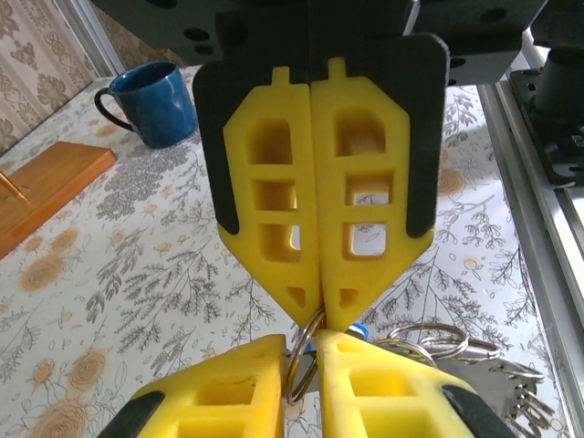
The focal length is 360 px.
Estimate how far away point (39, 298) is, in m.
0.33
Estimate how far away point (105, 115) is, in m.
0.47
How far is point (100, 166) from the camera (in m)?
0.46
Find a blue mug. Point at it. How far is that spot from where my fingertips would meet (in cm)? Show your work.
Where the fingertips would meet: pixel (301, 349), depth ≈ 9.4 cm
Blue mug: pixel (151, 93), depth ≈ 41.9 cm
Ahead = object depth − fingertip depth = 41.9 − 9.4 = 32.5 cm
Right of the fingertips ≈ -17.3 cm
Down from the fingertips ≈ -18.4 cm
Total distance = √(ahead² + right² + down²) = √(32.5² + (-17.3)² + (-18.4)²) = 41.2 cm
